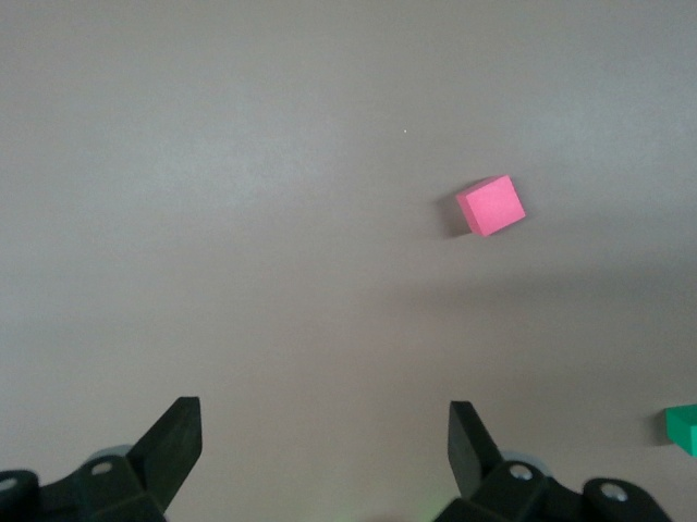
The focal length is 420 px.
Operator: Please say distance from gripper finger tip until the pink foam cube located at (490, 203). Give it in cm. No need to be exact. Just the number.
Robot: 44
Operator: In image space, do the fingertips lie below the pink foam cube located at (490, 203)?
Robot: yes
